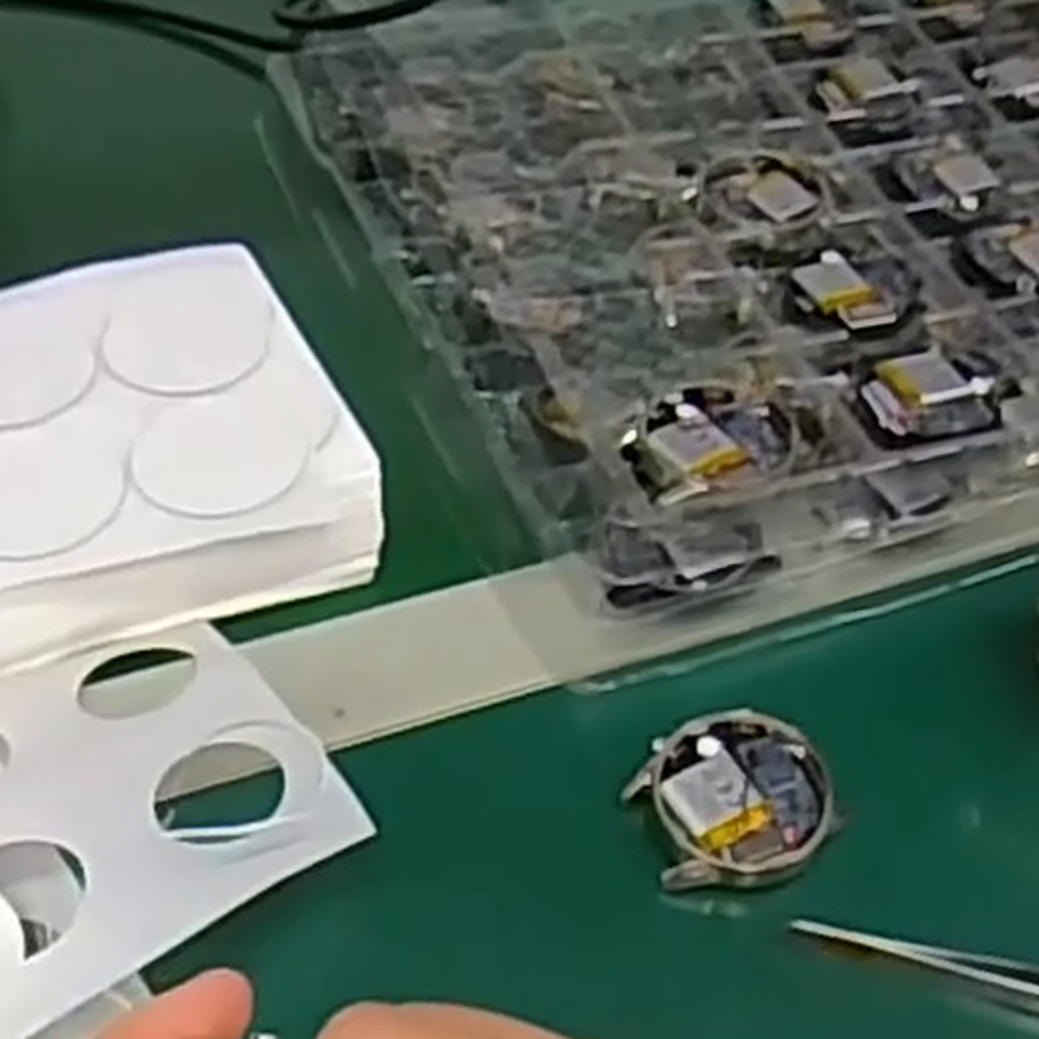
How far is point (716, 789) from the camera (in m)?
0.365
